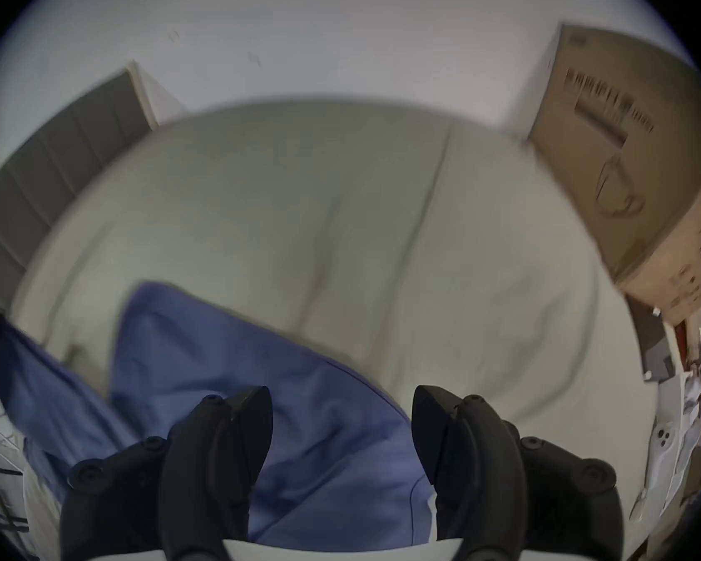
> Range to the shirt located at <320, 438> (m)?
0.136 metres
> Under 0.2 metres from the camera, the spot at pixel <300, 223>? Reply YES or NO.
NO
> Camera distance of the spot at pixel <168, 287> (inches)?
7.4 inches
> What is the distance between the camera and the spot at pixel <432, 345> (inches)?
6.9 inches
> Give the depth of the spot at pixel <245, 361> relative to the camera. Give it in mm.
162 millimetres
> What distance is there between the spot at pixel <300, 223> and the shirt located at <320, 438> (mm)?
199 millimetres
